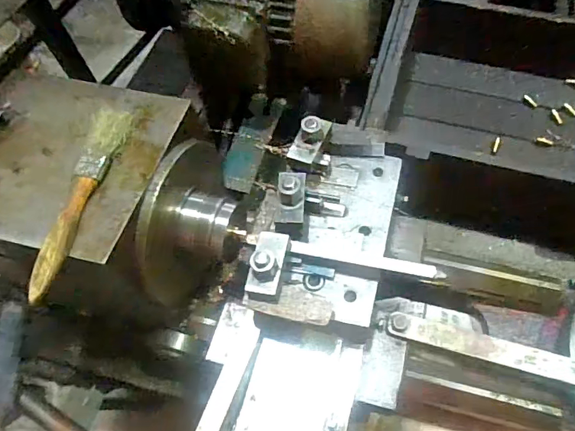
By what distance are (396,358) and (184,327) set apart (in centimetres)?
21.3

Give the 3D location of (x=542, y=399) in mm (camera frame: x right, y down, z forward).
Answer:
(235, 169, 412)

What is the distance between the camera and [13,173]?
14.59 inches

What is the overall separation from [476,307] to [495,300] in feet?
0.09

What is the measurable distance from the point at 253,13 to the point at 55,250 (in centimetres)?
35.7

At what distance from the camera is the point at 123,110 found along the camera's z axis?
15.25 inches

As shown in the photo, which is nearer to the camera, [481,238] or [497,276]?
[497,276]

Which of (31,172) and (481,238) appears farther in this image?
(481,238)

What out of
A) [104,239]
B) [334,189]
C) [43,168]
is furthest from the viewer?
[334,189]

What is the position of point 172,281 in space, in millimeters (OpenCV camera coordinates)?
(-97, 56, 402)

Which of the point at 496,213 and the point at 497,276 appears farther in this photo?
the point at 496,213

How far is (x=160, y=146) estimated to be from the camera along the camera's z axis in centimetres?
36.9

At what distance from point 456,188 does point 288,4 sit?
335 millimetres

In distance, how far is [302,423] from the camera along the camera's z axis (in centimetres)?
40.1

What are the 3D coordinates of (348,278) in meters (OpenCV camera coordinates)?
(0.055, 0.055, 0.406)

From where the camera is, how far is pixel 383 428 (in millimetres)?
505

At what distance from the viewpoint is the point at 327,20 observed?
0.54 m

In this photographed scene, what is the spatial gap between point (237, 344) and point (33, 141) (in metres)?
0.24

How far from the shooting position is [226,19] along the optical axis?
1.740ft

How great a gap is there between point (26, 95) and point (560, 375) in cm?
52.3

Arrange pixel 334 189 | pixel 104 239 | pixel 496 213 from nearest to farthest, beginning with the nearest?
pixel 104 239
pixel 334 189
pixel 496 213

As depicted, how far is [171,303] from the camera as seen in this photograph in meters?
0.41

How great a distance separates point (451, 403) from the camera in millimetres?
484
